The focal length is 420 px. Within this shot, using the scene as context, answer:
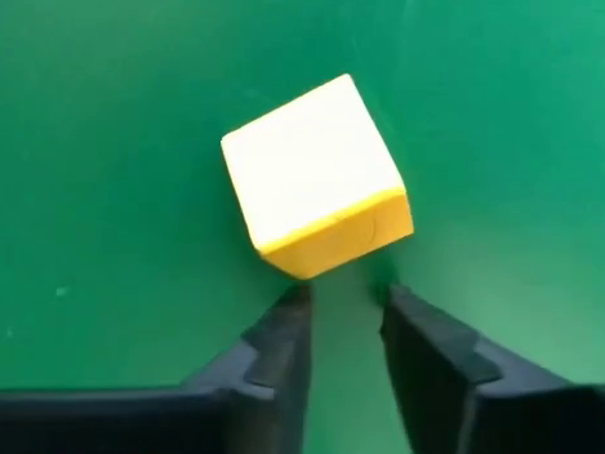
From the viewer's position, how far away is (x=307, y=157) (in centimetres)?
7.8

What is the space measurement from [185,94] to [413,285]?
77 mm

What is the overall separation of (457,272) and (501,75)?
0.169ft

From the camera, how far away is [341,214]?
0.074 metres

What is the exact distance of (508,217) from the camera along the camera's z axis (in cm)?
10.7

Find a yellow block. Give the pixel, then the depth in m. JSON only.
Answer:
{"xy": [316, 178], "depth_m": 0.077}

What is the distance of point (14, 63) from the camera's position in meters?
0.091

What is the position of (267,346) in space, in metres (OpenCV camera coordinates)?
(-0.006, 0.020, 0.070)

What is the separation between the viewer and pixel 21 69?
92 millimetres

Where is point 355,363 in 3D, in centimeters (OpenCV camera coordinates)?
(1.6, 4.2, 12.8)

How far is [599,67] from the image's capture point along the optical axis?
9.1 centimetres

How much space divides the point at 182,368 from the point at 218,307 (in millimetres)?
26

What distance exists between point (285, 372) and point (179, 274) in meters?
0.060

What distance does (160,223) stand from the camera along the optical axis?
10.8 centimetres

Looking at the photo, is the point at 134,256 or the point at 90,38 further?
the point at 134,256

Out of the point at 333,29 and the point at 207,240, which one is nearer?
the point at 333,29

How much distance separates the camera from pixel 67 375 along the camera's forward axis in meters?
0.130
